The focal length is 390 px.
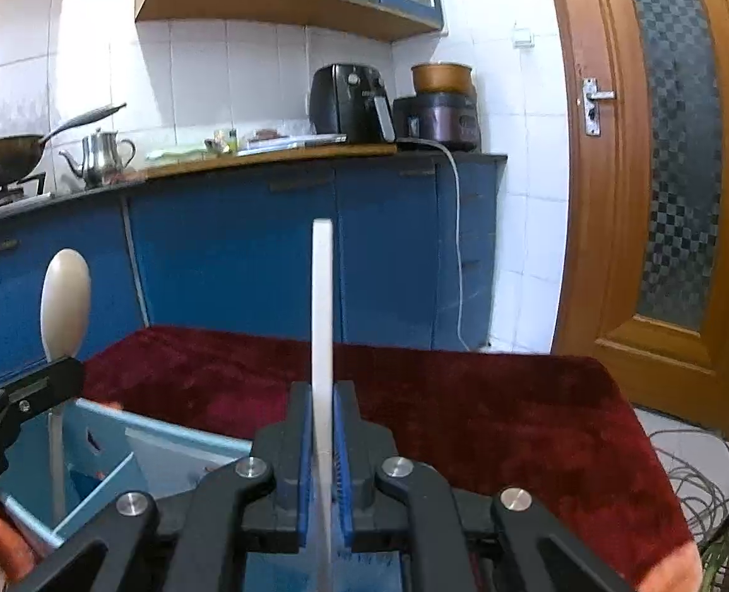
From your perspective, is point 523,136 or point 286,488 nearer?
point 286,488

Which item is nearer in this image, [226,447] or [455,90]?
[226,447]

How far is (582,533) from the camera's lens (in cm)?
17.2

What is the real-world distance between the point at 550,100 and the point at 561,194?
1.077ft

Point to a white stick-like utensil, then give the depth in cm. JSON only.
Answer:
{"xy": [322, 298], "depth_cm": 12.3}

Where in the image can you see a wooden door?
[677,141]

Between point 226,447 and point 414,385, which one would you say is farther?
point 414,385

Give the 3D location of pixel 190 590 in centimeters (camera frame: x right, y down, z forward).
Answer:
(-2.5, 4.5, 4.2)

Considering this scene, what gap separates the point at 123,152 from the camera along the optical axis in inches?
34.41

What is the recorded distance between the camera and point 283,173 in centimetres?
75.5

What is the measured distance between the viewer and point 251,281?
0.778 m

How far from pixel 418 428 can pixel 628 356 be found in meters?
1.156

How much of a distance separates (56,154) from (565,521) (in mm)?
1243

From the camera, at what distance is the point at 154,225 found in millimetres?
608

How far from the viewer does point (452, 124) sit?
3.941 feet

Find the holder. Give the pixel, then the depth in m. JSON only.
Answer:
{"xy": [166, 444], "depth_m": 0.129}

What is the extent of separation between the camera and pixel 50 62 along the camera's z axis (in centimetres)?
67.4

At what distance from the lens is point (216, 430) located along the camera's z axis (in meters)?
0.275

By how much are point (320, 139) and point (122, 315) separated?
1.998ft

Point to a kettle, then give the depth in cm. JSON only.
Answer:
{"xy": [100, 156], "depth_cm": 80.6}

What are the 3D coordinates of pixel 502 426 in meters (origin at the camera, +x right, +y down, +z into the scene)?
(0.109, 0.100, 0.275)

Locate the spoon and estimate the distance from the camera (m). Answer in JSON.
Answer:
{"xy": [66, 298], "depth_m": 0.137}

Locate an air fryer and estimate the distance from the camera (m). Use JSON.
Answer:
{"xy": [349, 100], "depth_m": 1.046}
